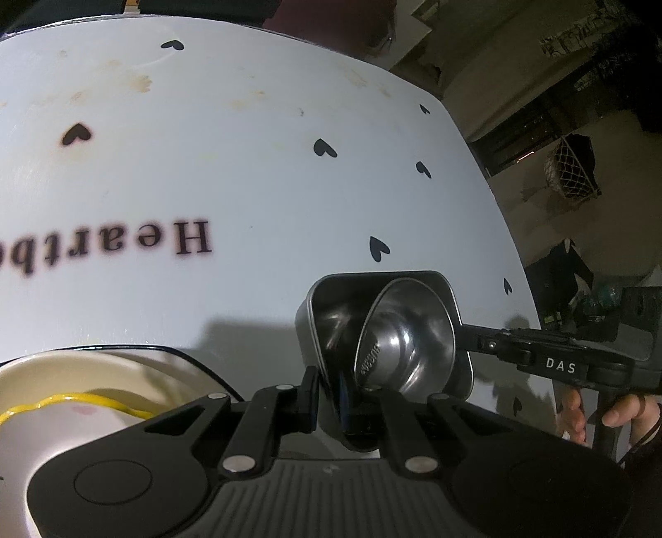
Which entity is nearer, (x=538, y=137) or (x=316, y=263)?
(x=316, y=263)

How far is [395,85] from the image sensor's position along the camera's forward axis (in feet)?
1.413

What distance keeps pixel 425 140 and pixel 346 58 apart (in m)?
0.187

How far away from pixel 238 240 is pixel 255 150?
0.303 feet

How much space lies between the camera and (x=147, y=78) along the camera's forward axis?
0.644 ft

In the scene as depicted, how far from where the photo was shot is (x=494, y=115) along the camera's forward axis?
185.4cm

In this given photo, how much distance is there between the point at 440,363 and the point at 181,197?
0.713 ft

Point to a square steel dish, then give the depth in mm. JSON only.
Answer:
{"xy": [331, 315], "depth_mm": 177}

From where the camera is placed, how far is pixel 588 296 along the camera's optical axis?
142.9 centimetres

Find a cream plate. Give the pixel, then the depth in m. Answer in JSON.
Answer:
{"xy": [82, 372], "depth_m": 0.087}

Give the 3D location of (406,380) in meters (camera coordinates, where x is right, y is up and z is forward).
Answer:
(0.053, -0.053, 0.207)

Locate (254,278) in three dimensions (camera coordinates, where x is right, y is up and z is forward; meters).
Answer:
(-0.052, 0.017, 0.208)

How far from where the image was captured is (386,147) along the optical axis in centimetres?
34.3

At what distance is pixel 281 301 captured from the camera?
21.4 cm

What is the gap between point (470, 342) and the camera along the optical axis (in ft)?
0.702

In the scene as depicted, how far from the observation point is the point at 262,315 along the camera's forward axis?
0.204 meters

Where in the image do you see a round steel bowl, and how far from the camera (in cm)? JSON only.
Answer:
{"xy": [409, 331], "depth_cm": 21.3}

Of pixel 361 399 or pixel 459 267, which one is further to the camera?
pixel 459 267

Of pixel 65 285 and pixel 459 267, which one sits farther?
pixel 459 267

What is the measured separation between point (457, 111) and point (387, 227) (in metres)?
2.588

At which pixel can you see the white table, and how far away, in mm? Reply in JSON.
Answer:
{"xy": [248, 165], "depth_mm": 231}

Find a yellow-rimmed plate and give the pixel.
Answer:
[74,402]
